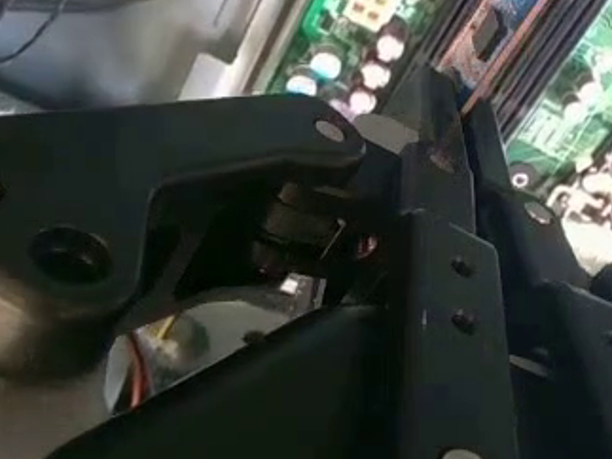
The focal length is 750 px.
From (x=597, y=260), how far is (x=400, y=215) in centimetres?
14.8

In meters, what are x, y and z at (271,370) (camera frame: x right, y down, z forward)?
(-0.003, 0.014, 0.077)

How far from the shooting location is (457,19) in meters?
0.188

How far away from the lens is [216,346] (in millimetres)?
296

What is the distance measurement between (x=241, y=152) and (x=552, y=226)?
0.055 metres

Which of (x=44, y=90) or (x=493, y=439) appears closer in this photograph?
(x=493, y=439)

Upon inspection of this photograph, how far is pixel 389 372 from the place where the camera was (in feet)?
0.252

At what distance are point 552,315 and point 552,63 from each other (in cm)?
11.8

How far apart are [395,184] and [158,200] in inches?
1.61

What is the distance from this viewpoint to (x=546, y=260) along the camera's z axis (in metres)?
0.109

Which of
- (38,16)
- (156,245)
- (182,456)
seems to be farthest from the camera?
(38,16)

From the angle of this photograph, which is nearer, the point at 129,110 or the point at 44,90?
the point at 129,110

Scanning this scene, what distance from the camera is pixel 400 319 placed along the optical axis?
82mm

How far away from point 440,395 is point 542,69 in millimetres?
144

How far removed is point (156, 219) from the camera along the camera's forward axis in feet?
0.293

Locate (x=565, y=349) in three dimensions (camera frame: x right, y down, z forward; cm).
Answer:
(3.1, 1.4, 8.8)

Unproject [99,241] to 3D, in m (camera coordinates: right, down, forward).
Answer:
(-0.020, 0.001, 0.076)

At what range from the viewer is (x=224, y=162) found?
0.095 m

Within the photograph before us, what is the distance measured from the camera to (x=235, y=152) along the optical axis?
9.8 cm

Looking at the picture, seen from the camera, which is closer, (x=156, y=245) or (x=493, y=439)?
(x=493, y=439)

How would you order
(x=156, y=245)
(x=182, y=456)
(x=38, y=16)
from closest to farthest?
1. (x=182, y=456)
2. (x=156, y=245)
3. (x=38, y=16)

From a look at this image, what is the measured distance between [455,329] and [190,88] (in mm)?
160

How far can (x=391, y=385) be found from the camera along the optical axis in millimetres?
74
